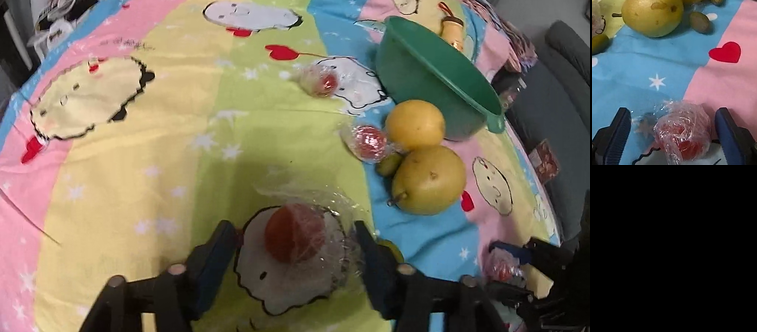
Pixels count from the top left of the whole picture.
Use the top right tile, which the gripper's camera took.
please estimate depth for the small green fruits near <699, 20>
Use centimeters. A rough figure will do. 17 cm, roughly.
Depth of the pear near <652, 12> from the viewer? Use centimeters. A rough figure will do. 16 cm or so.
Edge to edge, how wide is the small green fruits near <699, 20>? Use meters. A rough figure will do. I'd estimate 0.02 m.
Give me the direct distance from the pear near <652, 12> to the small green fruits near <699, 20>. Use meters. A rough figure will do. Straight line: 0.05 m.
